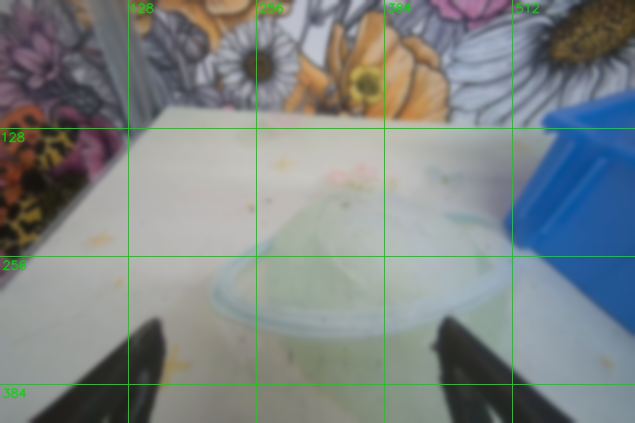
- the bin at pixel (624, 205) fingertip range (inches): 9.4
